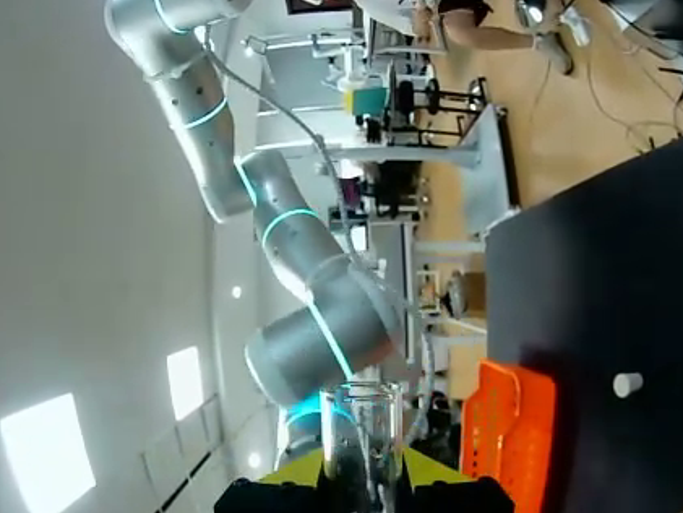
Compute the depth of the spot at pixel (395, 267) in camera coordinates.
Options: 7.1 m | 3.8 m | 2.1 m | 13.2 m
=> 2.1 m
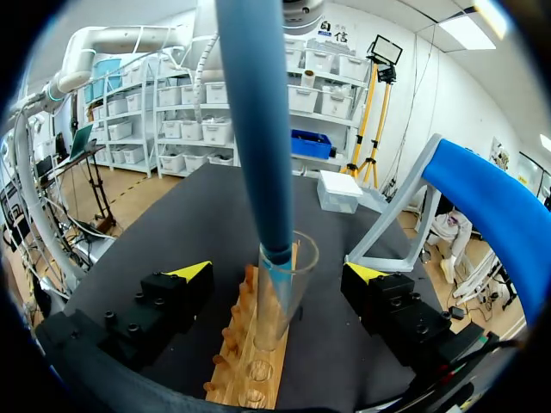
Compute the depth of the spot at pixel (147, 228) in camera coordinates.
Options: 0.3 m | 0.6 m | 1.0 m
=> 0.3 m
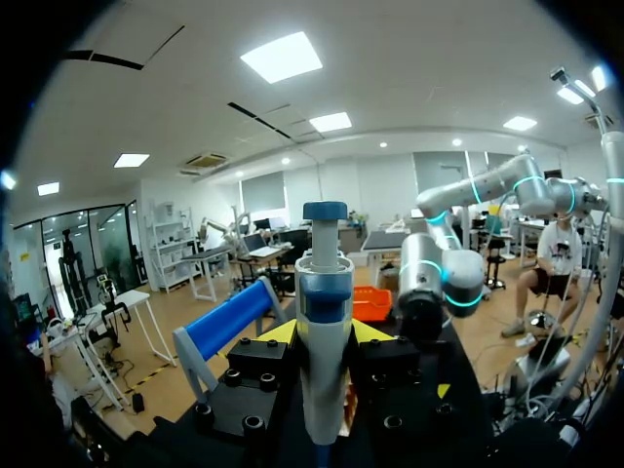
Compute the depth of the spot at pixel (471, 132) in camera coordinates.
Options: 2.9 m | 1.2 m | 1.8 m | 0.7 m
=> 2.9 m
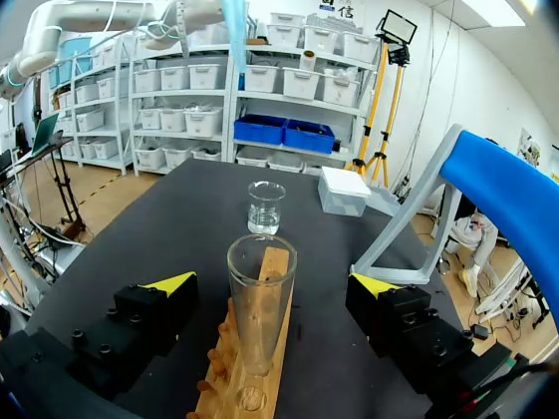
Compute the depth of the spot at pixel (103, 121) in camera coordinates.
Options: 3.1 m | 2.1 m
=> 2.1 m
